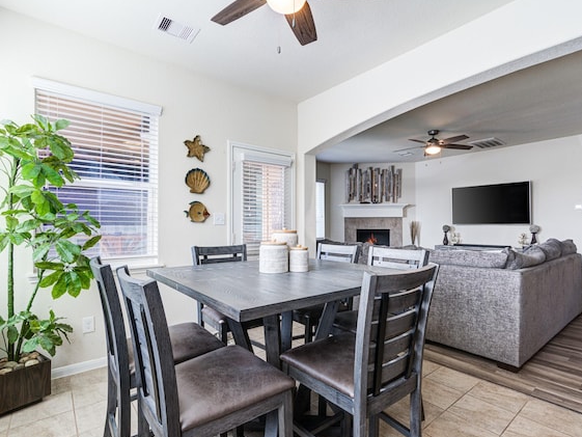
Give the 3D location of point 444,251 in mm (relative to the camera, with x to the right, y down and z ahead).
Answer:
(1457, 314, 2953)

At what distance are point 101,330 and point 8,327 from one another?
2.38 feet

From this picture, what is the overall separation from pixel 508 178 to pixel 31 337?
24.2 feet

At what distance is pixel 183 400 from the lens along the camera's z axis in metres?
1.07

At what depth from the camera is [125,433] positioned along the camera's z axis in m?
1.36

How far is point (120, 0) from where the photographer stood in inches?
88.4

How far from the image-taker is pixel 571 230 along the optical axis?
537 cm

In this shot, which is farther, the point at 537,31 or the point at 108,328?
the point at 537,31

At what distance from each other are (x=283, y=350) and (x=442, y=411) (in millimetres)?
1148

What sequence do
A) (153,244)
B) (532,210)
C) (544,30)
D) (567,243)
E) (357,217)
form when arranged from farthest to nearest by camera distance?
(357,217)
(532,210)
(567,243)
(153,244)
(544,30)

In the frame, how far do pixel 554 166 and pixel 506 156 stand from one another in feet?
2.64

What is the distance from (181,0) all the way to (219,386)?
244cm

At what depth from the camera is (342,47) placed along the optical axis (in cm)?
280

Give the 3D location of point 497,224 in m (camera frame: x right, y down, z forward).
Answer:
(4.17, 0.12, 6.26)

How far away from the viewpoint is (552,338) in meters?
3.11

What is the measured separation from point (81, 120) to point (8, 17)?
31.5 inches

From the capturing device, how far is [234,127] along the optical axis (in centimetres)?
356

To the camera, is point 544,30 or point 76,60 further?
point 76,60

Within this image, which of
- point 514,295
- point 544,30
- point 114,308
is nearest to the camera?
point 114,308

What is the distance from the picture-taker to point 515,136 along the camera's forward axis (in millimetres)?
5350

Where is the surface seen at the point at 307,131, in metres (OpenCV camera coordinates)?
(0.22, -1.12, 4.04)

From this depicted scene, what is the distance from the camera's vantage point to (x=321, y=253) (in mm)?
2700

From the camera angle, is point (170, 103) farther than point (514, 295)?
Yes
